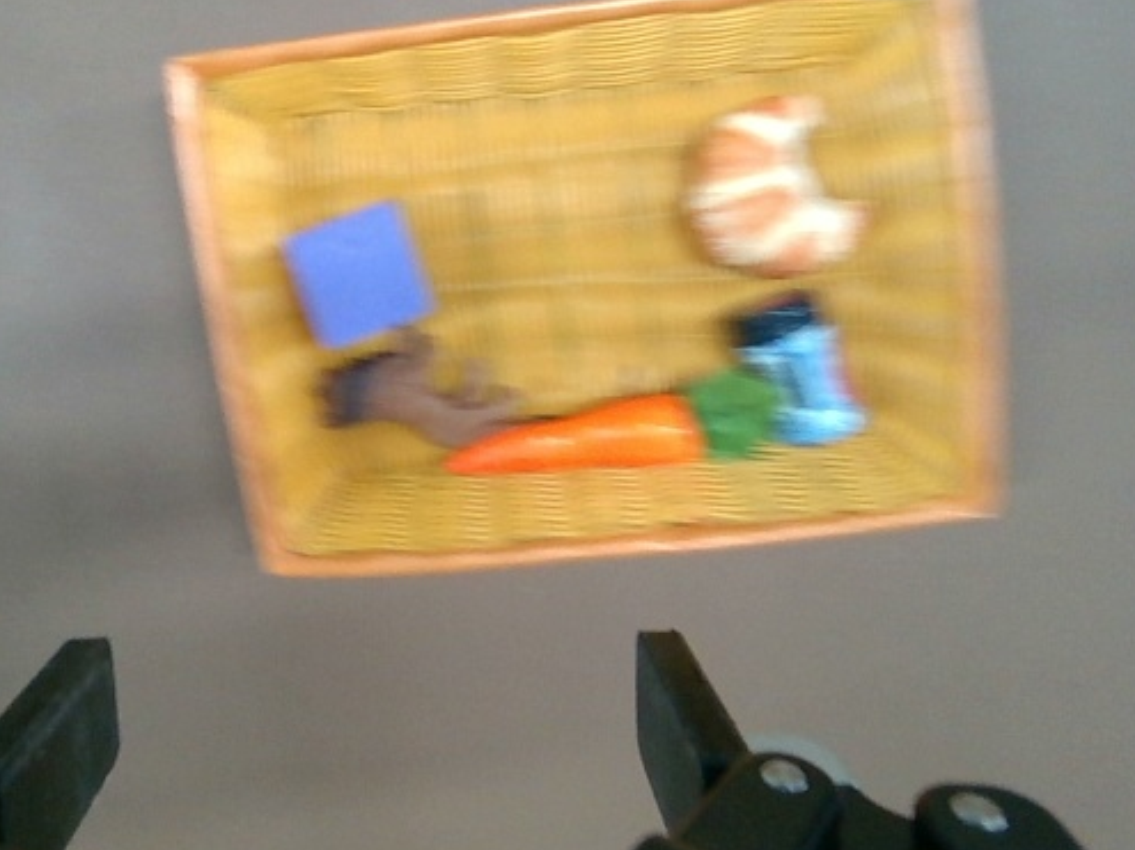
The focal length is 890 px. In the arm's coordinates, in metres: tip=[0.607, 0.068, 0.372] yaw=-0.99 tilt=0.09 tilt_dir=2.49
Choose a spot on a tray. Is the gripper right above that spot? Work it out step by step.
Tray: at (560, 276)
Where the gripper would land: (463, 338)
Error right in the image ~ 0.056 m
Error up in the image ~ 0.036 m
Image right, in the arm's axes = (cos(yaw), sin(yaw)) = (cos(-0.99), sin(-0.99)) = (0.549, -0.836)
Image up, in the arm's axes = (-sin(yaw), cos(yaw)) = (0.836, 0.549)
Move = error right * image right + error up * image up = 0.056 * (0.549, -0.836) + 0.036 * (0.836, 0.549) = (0.061, -0.027) m
New position = tip + move = (0.607, 0.068) + (0.061, -0.027) = (0.668, 0.041) m
Distance to move = sqrt(0.061**2 + (-0.027)**2) = 0.067 m
Lined up (within 0.02 m)? 0.067 >= 0.02, so no
